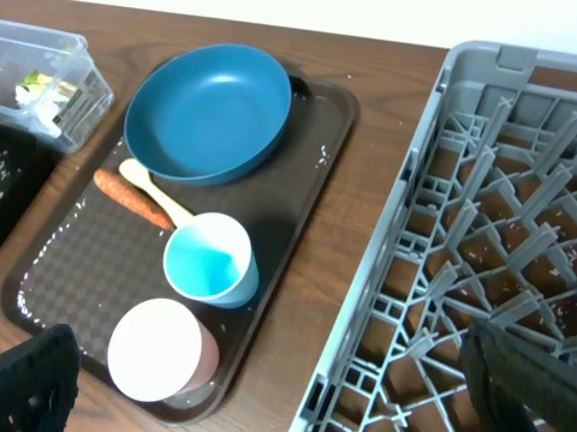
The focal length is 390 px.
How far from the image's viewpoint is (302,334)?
0.371 metres

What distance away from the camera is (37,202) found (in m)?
0.489

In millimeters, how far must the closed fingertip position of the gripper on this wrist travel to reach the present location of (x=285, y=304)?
296

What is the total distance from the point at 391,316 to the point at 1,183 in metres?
0.524

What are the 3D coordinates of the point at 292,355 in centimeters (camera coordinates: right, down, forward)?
(0.3, 13.0, 36.4)

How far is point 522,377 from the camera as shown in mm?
74

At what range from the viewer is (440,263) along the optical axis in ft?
1.222

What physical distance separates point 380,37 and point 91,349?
509 millimetres

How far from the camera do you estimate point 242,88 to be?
50.3 centimetres

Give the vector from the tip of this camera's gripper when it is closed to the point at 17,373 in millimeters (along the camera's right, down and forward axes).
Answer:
(-46, -4, -23)

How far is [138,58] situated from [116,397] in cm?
47.6

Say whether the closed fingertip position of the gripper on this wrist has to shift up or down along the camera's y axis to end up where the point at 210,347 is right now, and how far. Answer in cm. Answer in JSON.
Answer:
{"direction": "down", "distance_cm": 8.0}

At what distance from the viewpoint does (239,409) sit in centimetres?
35.0

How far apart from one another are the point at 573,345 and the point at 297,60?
1.404 ft

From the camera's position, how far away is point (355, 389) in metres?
0.329

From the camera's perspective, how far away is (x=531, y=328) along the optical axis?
1.095 feet

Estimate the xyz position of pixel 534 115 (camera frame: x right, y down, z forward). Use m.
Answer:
(0.241, -0.099, 0.398)

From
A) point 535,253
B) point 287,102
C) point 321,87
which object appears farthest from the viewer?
point 321,87

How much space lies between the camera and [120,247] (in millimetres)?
437

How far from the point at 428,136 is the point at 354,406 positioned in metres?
0.239

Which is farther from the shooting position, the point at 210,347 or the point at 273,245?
the point at 273,245

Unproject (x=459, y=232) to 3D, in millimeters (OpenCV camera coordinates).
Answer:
(145, 14, 342)

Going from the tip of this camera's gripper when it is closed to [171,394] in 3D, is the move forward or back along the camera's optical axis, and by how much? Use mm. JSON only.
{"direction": "forward", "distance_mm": 187}

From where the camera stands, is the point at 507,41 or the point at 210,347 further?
the point at 507,41

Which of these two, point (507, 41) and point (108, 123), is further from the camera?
point (108, 123)

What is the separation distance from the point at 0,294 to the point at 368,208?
43.3cm

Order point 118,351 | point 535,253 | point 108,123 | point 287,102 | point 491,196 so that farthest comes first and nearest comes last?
1. point 108,123
2. point 287,102
3. point 491,196
4. point 535,253
5. point 118,351
